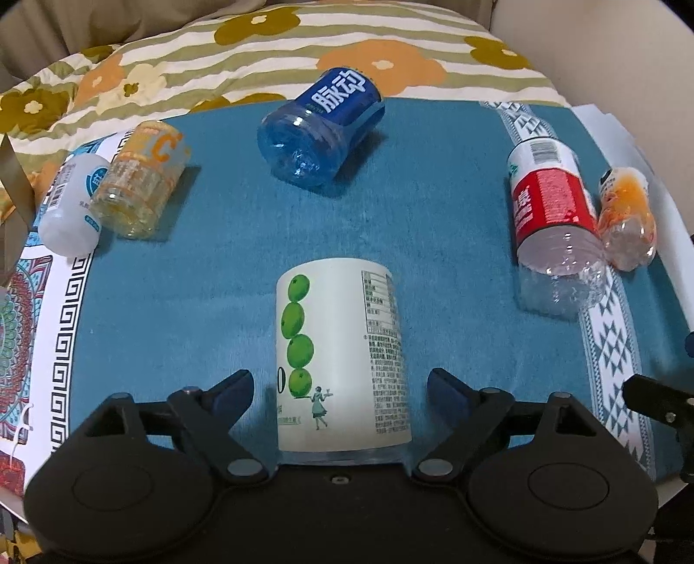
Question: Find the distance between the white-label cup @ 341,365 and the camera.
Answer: 4.8 inches

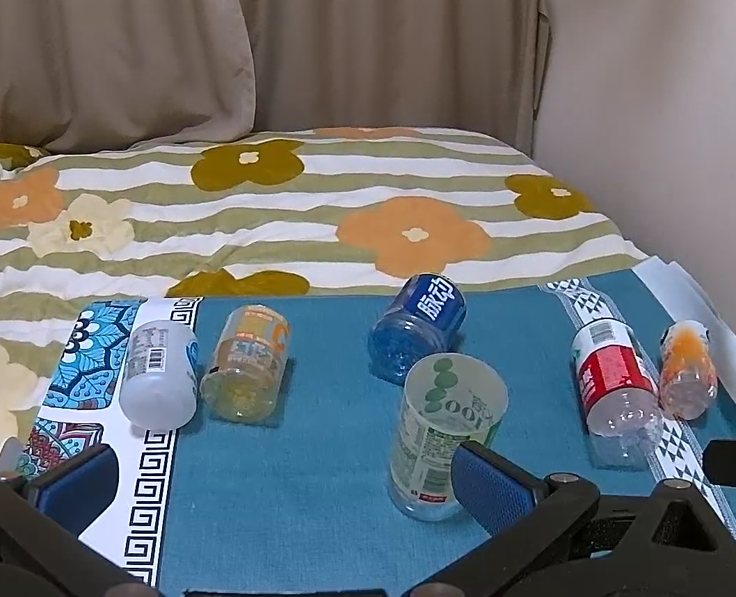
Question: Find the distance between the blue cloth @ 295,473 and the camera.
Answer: 14.2 inches

